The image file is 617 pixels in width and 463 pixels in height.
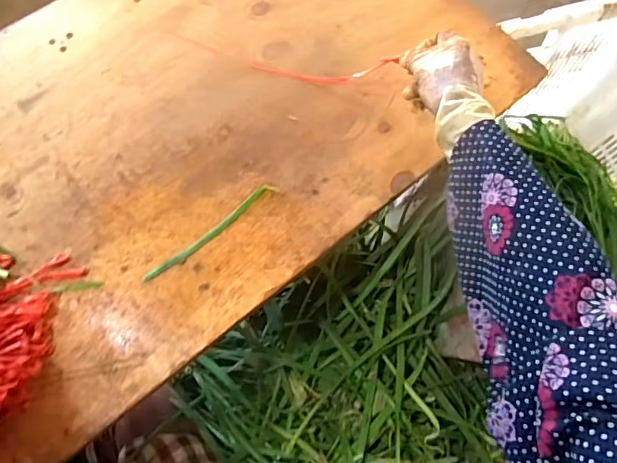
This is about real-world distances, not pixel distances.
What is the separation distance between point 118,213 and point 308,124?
22.9 centimetres

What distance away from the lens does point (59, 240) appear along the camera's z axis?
0.470 meters

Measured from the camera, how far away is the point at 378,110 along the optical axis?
0.537 m

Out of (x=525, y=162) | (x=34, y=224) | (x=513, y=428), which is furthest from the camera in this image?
(x=34, y=224)

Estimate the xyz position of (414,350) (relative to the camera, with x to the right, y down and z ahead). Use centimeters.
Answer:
(13.1, 14.8, 57.7)

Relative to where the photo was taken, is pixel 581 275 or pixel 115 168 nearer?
pixel 581 275

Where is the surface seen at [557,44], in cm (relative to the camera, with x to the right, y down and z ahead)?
(39.8, -29.8, 75.0)

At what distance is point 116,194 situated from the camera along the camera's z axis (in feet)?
1.598

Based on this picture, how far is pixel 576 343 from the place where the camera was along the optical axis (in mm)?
291

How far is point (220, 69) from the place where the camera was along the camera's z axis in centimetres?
55.1

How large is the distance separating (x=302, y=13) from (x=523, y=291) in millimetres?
429

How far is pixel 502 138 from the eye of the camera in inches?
15.52

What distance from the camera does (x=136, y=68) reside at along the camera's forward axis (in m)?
0.546

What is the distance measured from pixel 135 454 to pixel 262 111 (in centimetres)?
42.3

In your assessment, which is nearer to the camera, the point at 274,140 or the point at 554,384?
the point at 554,384

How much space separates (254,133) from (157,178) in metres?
0.118

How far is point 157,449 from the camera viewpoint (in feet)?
1.740

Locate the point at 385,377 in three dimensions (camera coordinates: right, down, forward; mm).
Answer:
(92, 175, 554)

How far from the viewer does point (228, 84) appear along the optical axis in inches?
21.39

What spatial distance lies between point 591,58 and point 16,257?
0.942 metres

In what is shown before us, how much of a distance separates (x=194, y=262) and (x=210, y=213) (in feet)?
0.183

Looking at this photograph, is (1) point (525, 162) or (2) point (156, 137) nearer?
(1) point (525, 162)

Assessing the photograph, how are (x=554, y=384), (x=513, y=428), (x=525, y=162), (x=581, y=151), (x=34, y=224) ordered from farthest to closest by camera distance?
(x=581, y=151), (x=34, y=224), (x=525, y=162), (x=513, y=428), (x=554, y=384)
